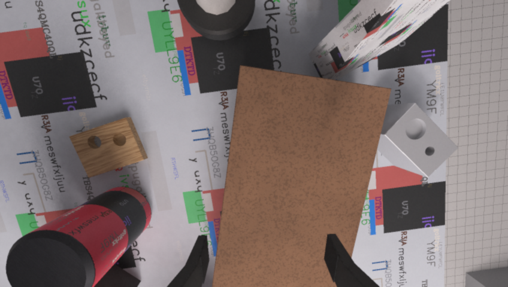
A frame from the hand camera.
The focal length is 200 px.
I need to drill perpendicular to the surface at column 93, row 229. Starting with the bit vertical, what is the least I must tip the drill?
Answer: about 90°
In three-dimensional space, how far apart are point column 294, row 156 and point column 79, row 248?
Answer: about 206 millimeters
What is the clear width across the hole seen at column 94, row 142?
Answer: about 17 millimeters
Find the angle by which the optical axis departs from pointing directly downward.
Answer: about 9°
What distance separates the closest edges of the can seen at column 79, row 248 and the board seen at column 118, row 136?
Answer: about 23 millimeters
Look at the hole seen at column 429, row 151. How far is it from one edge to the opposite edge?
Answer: about 11 millimeters
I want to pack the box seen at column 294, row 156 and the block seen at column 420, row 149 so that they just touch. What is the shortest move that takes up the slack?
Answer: about 15 millimeters
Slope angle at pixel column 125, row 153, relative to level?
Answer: about 0°
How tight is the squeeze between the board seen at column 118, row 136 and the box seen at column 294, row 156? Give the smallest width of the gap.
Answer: about 112 millimeters
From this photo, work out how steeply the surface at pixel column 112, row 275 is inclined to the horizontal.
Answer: about 90°
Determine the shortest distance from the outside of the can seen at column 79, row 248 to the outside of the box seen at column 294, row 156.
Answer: about 100 millimeters
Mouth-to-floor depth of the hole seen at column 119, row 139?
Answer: about 8 millimeters
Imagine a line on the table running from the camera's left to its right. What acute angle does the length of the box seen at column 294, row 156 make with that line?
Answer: about 82°
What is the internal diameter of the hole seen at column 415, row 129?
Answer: about 23 millimeters
